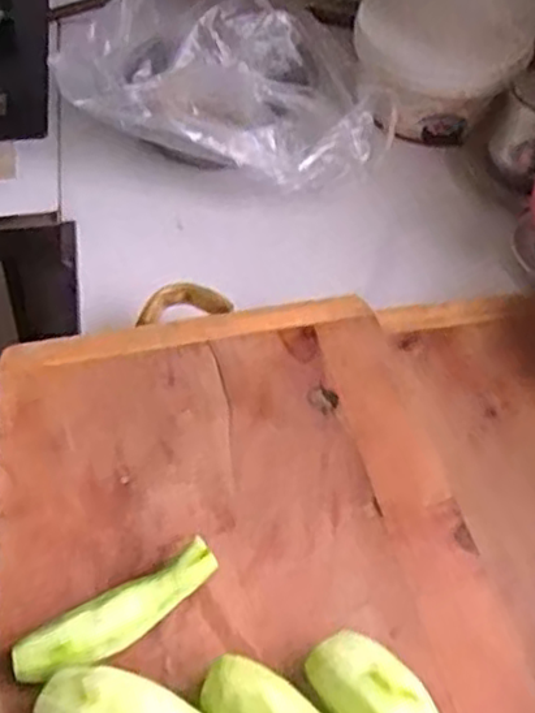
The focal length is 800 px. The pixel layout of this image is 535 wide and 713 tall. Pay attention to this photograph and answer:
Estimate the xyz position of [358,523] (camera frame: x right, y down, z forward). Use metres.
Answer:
(0.061, 0.106, 0.588)

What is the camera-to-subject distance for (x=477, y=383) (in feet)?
2.274

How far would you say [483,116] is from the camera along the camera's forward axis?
879mm

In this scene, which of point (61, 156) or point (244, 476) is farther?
point (61, 156)

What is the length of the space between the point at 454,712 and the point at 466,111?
59.9 cm

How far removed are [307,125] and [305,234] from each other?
4.63 inches

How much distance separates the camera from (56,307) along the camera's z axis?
92.7 cm

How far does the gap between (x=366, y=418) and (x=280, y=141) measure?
31.4cm

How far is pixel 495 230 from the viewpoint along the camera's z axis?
930 mm

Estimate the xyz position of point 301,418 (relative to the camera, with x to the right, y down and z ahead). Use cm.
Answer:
(2.5, 4.0, 62.5)

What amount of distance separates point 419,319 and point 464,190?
0.918 feet

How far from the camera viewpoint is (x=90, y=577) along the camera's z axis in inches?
22.06

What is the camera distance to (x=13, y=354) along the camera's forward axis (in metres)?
0.644

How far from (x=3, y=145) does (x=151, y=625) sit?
54.1cm

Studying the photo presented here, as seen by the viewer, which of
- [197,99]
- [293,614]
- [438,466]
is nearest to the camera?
[293,614]

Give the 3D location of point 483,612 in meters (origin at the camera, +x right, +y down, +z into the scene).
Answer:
(0.136, 0.153, 0.566)

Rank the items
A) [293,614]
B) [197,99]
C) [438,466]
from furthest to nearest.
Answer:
[197,99] → [438,466] → [293,614]

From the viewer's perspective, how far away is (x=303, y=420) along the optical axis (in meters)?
0.624

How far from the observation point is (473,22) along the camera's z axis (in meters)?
0.853

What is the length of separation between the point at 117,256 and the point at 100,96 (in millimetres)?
174

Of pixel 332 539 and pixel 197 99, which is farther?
pixel 197 99

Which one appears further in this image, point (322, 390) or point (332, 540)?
point (322, 390)

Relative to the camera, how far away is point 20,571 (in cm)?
56.1
